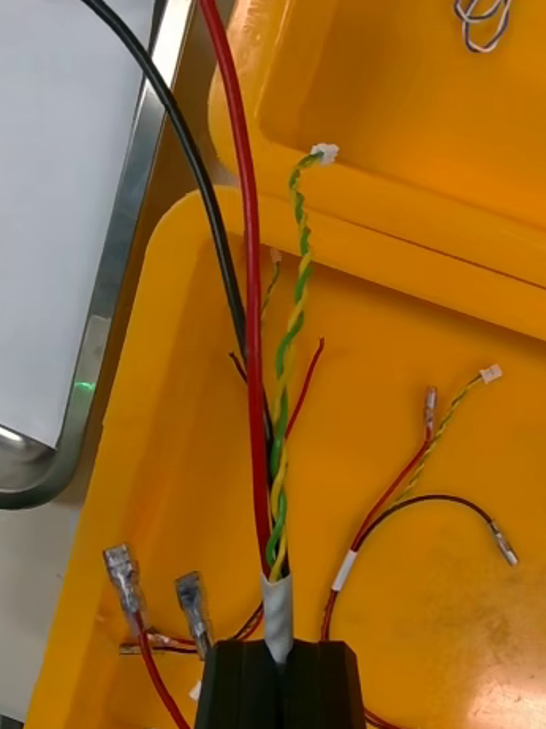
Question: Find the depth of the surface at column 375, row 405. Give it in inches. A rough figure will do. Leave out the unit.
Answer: 11

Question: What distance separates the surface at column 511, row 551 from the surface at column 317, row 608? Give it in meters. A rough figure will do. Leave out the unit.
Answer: 0.09

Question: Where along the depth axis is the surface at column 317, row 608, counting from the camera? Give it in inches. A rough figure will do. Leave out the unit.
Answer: 12

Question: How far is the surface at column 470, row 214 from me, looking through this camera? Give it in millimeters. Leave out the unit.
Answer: 189

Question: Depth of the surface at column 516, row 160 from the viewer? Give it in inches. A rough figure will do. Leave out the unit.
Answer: 9

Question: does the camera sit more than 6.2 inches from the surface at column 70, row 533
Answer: Yes.

